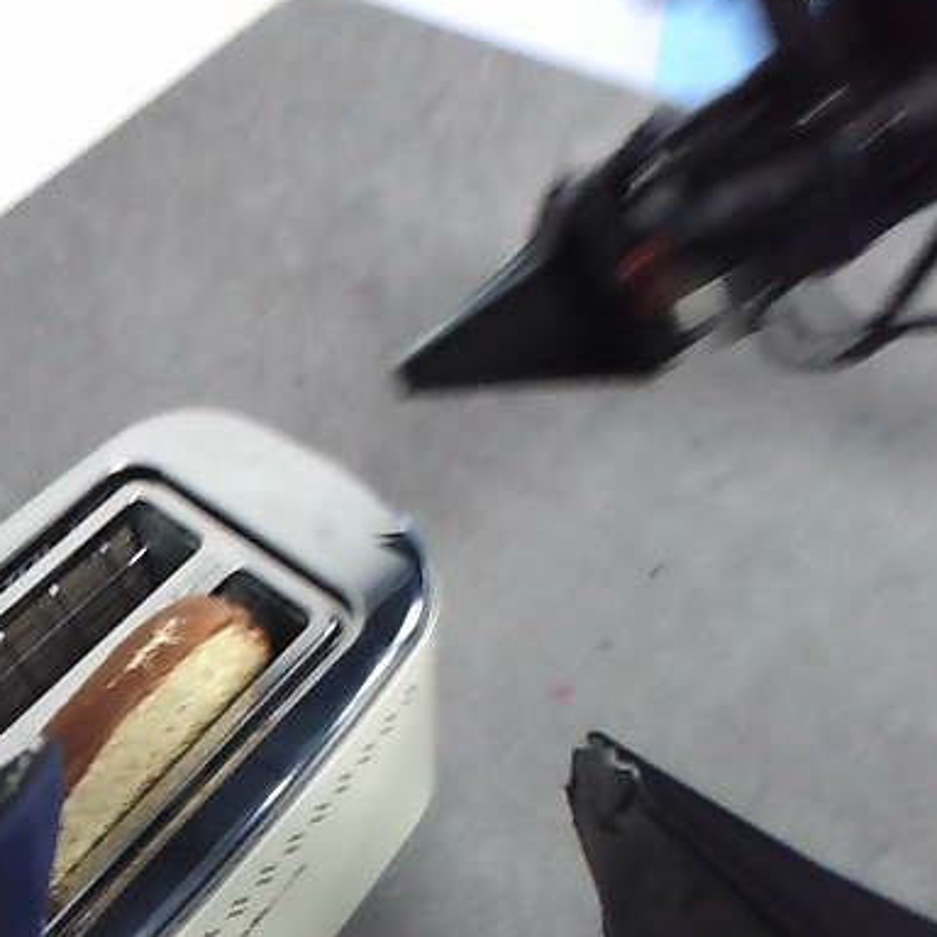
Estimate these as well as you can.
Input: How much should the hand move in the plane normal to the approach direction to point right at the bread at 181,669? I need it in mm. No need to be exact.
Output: Left by 42 mm, down by 79 mm
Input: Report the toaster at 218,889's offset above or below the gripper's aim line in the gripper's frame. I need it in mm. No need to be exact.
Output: Down by 143 mm
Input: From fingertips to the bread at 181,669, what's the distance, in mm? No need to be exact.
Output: 205 mm
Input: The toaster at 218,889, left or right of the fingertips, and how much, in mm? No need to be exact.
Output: Left by 31 mm
